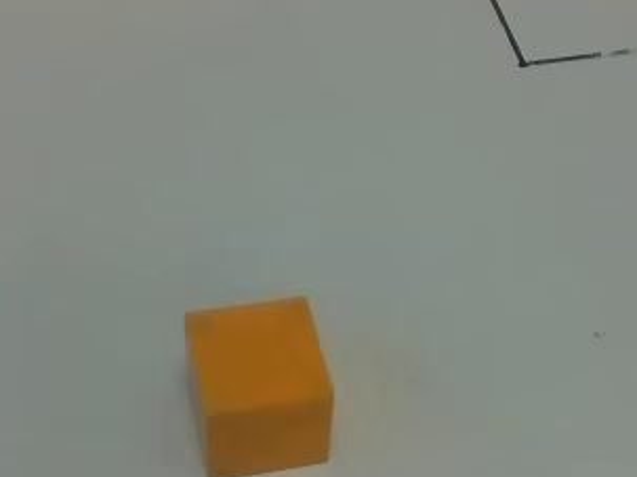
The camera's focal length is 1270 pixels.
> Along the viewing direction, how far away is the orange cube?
Around 0.39 m
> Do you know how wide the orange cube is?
Around 0.04 m
